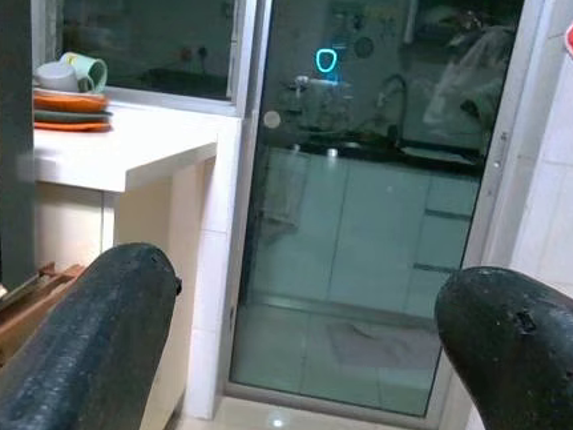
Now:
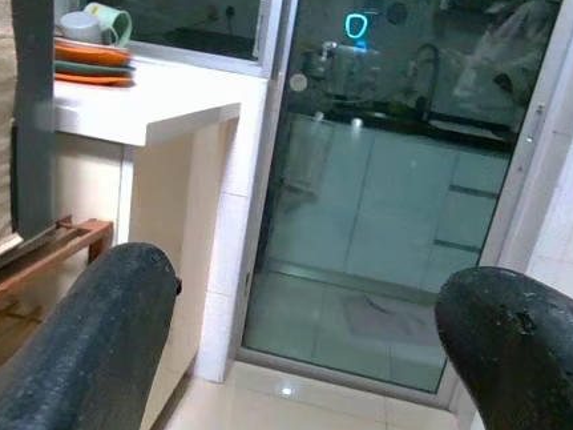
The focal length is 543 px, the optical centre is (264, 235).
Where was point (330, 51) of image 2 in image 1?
[302, 85]
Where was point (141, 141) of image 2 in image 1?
[121, 187]
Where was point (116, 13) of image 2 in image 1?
[91, 62]
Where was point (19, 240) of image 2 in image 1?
[3, 292]
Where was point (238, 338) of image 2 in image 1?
[225, 373]
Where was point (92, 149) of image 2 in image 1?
[72, 197]
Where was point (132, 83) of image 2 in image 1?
[109, 128]
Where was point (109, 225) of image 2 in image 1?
hidden
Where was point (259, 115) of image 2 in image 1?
[235, 152]
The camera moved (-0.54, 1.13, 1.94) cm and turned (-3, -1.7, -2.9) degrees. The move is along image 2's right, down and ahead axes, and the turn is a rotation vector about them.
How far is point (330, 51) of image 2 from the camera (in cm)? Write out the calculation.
In image 1: (302, 85)
Lens distortion: small
With the camera's turn undone = (302, 85) rotated by (3, 1.7, 2.9) degrees = (327, 56)
Disparity in y = 56 − 51 = 5 px, too small to triangulate
Depth by eye ≈ 119.5 cm
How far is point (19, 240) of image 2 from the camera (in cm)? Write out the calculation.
In image 1: (3, 292)
Lens distortion: small
With the camera's turn undone = (3, 292) rotated by (3, 1.7, 2.9) degrees = (22, 250)
Disparity in y = 250 − 240 = 10 px
Pixels from centre = 250 − 235 = 15 px
Depth = (focal length × move down − pixels from centre × move ahead) ÷ disparity = (543 × 1.13 − 15 × 1.94) ÷ 10 = (613.59 − 29.1) ÷ 10 = 584.49 ÷ 10 = 58.4 cm
